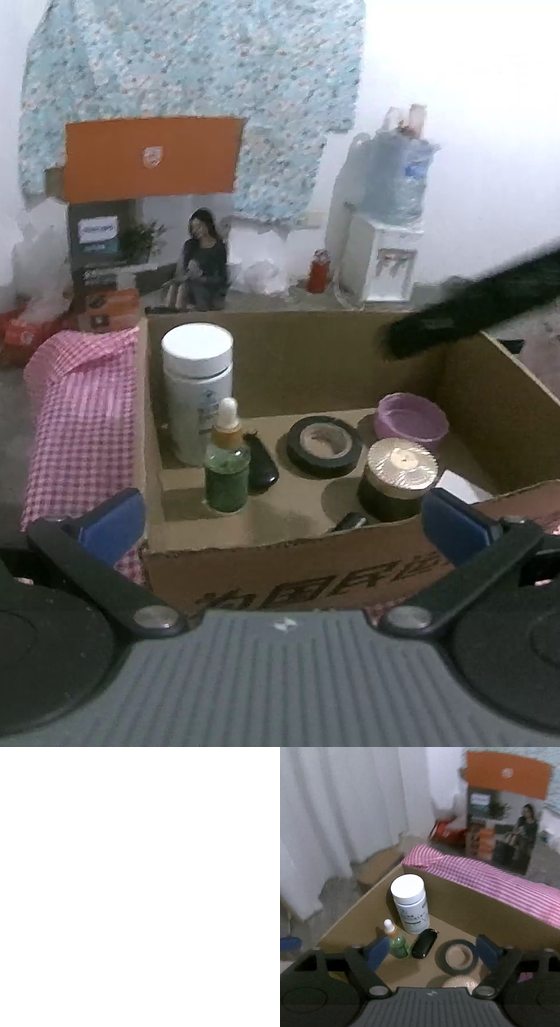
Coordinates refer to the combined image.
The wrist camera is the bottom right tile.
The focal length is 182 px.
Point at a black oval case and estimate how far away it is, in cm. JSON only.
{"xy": [424, 947], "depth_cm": 33.3}
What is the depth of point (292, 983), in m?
0.048
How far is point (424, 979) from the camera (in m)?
0.307
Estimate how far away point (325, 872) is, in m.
1.066
